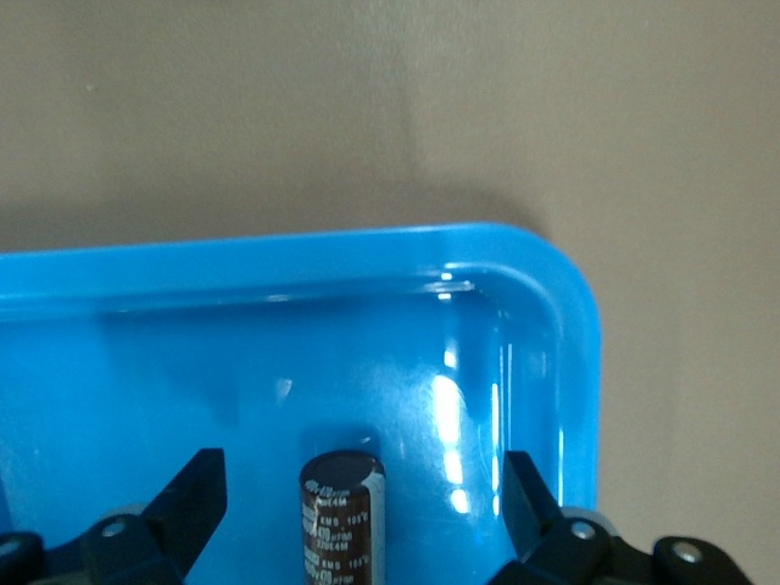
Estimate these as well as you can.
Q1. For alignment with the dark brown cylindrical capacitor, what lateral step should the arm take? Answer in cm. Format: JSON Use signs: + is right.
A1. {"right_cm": -0.7}

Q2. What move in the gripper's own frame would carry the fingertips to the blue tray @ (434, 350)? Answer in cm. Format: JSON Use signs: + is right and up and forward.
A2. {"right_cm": 2.5, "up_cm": 4.3, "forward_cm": 1.0}

